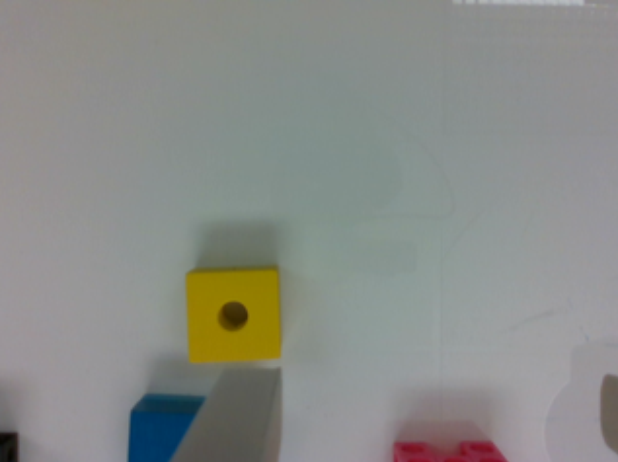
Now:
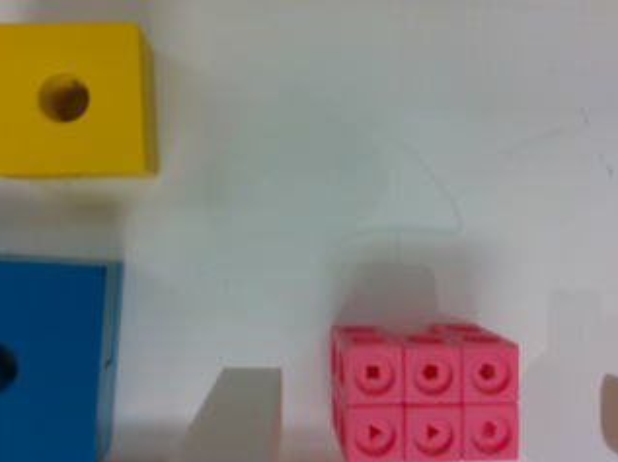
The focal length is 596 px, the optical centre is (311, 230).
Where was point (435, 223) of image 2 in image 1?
[464, 374]
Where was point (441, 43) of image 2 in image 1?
[468, 254]
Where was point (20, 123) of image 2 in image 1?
[208, 332]
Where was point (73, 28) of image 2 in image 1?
[238, 274]
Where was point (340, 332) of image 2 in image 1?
[399, 450]
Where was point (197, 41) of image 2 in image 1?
[307, 258]
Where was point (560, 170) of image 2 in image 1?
[550, 338]
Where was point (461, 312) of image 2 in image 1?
[481, 433]
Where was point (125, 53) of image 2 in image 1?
[269, 288]
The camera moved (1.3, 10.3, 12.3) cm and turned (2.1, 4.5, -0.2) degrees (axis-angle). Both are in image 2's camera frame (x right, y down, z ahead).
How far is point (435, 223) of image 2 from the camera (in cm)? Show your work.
Match in image 1: (464, 374)
Lens distortion: small
With the camera's turn undone = (464, 374) rotated by (-2.1, -4.5, 0.2) degrees = (416, 395)
Disparity in y = 395 - 223 = 172 px
Pixels from centre = 395 - 230 = 165 px
Depth = (focal length * move down - pixels from centre * move ahead) / disparity = (596 * 10.3 - 165 * 12.3) / 172 = (6138.8 - 2029.5) / 172 = 4109.3 / 172 = 23.9 cm
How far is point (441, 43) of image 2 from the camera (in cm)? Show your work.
Match in image 1: (468, 254)
Lens distortion: small
With the camera's turn undone = (468, 254) rotated by (-2.1, -4.5, 0.2) degrees = (419, 276)
Disparity in y = 276 - 43 = 233 px
Pixels from centre = 276 - 230 = 46 px
Depth = (focal length * move down - pixels from centre * move ahead) / disparity = (596 * 10.3 - 46 * 12.3) / 233 = (6138.8 - 565.8) / 233 = 5573 / 233 = 23.9 cm
